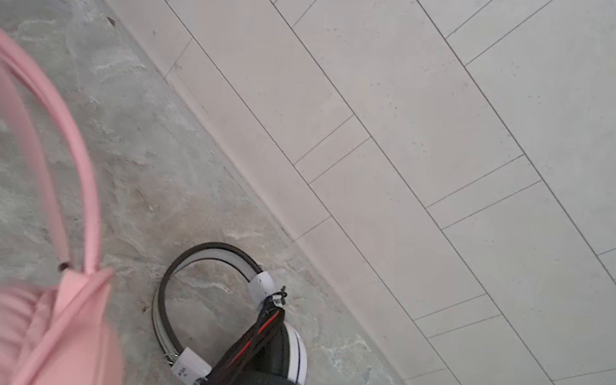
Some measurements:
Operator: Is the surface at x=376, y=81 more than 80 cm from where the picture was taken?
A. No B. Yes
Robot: A
